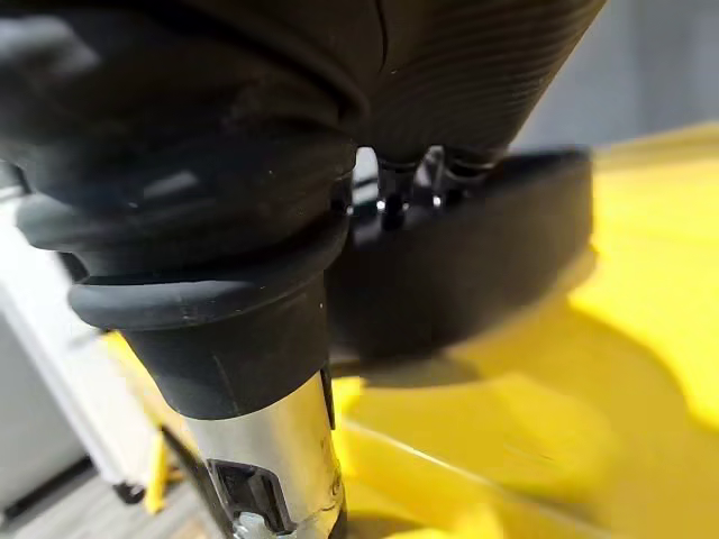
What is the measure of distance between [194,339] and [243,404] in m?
0.02

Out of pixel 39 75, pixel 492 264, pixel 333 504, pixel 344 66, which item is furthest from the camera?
pixel 492 264

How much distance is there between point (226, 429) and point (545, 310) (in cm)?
15.4

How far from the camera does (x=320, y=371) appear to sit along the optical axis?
0.279 ft

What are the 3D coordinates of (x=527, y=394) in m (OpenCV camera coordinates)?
(0.067, 0.042, 0.129)

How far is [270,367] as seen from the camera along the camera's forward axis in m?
0.07

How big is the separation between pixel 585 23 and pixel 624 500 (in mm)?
115

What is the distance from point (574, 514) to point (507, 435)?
0.03 meters

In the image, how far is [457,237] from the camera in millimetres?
142

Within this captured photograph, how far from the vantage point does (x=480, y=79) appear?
72 millimetres

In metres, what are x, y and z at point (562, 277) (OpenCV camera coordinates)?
(0.107, -0.003, 0.172)

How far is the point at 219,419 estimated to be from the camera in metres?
0.07

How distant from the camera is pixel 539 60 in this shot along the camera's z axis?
0.231 ft

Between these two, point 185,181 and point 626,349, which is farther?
point 626,349

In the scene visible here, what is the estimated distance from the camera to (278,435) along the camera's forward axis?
7.8cm

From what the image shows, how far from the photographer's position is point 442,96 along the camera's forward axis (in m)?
0.08

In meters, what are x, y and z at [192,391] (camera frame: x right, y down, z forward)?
(-0.032, 0.022, 0.069)

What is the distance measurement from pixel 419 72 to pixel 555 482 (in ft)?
0.39

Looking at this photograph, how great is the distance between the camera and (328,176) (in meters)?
0.06

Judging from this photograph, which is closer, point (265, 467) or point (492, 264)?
point (265, 467)

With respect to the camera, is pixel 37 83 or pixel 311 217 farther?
pixel 311 217

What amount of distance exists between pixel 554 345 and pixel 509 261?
0.135 feet

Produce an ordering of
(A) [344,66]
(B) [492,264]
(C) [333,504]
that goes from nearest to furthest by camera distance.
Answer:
(A) [344,66], (C) [333,504], (B) [492,264]
